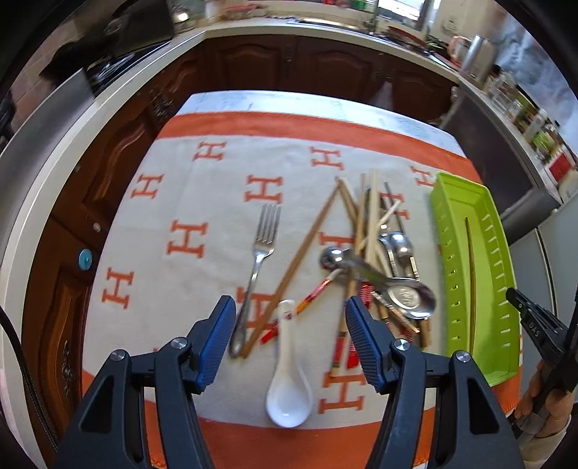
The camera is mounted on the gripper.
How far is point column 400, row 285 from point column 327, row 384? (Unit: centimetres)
Best guess: 12.8 cm.

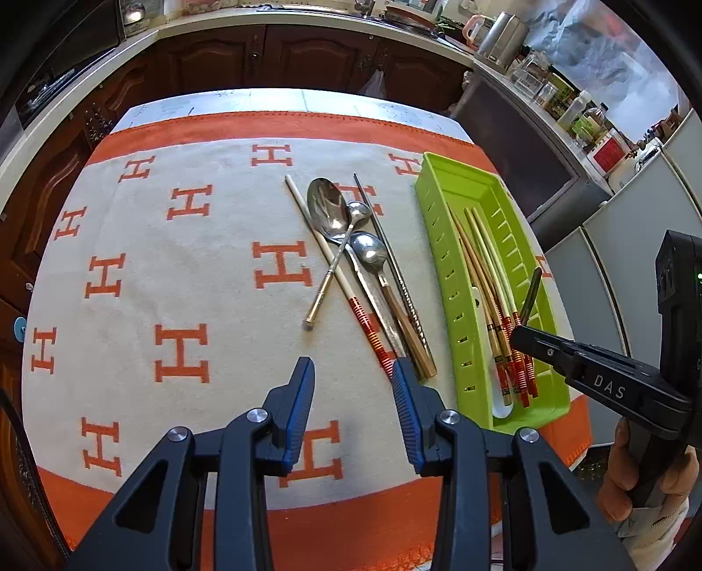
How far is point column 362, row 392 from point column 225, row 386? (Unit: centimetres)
Best guess: 10.2 cm.

